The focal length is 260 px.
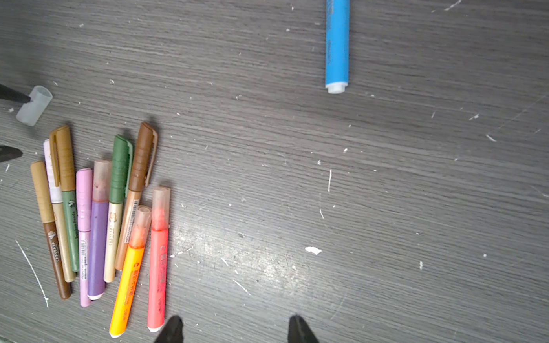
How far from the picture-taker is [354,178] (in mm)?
217

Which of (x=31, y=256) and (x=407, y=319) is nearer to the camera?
(x=407, y=319)

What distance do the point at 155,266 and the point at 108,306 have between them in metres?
0.09

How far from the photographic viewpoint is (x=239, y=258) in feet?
0.77

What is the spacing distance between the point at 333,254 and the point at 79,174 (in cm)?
24.1

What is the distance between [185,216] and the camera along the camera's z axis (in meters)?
0.24

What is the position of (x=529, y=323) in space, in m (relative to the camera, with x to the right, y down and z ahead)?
(0.184, 0.104, 0.216)

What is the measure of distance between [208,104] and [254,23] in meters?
0.07

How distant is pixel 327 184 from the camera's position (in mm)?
220

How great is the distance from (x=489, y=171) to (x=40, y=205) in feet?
1.28

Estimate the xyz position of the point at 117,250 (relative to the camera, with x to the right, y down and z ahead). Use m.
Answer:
(-0.153, 0.072, 0.238)

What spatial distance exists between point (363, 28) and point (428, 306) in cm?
20.5

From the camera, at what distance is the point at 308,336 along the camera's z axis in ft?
0.27

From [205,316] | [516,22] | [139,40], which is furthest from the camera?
[205,316]

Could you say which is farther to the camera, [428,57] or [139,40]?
[139,40]

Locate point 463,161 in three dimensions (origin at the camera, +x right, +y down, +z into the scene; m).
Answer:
(0.133, -0.006, 0.207)

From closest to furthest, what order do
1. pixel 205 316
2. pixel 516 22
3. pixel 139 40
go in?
pixel 516 22 < pixel 139 40 < pixel 205 316

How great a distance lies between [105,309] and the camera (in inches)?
10.27

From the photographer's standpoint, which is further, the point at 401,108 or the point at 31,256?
the point at 31,256

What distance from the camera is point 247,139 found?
222mm

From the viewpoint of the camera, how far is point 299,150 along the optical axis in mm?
219

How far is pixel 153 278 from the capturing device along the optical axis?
233 mm

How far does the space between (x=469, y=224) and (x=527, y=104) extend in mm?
83
